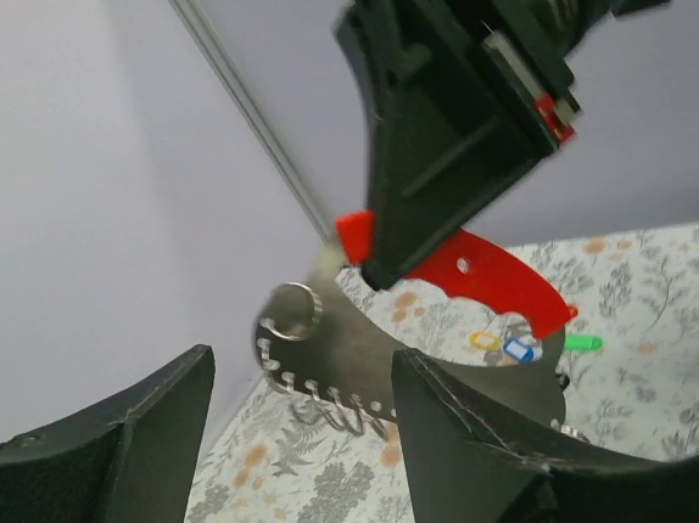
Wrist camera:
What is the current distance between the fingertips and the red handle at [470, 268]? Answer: About 9.4 cm from the red handle at [470, 268].
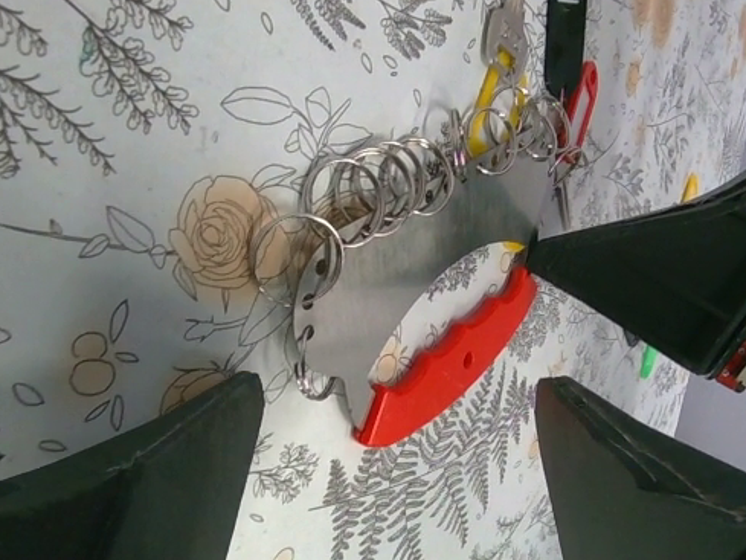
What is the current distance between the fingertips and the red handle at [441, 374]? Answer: About 6.9 cm from the red handle at [441, 374].
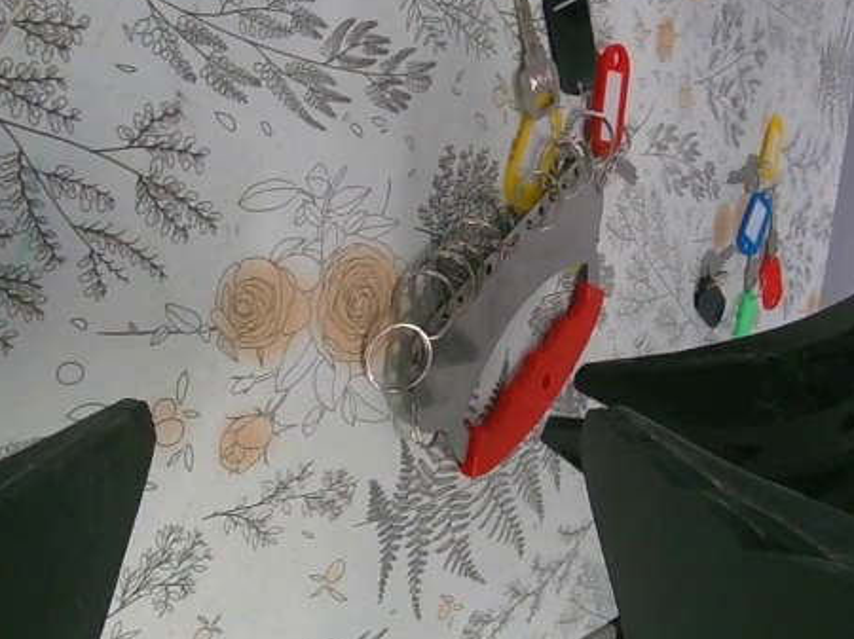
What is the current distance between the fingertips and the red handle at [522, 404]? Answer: About 16.9 cm from the red handle at [522, 404].
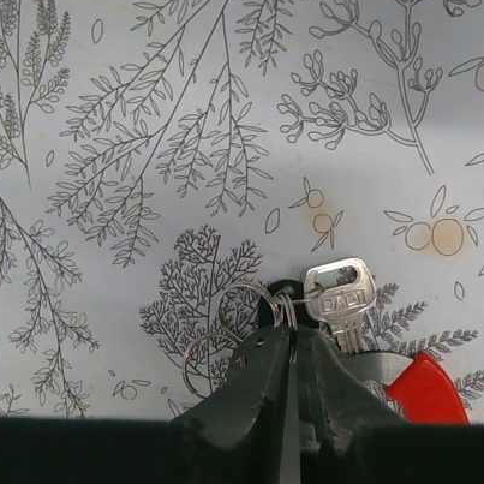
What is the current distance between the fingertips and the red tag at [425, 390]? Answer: About 5.5 cm from the red tag at [425, 390].
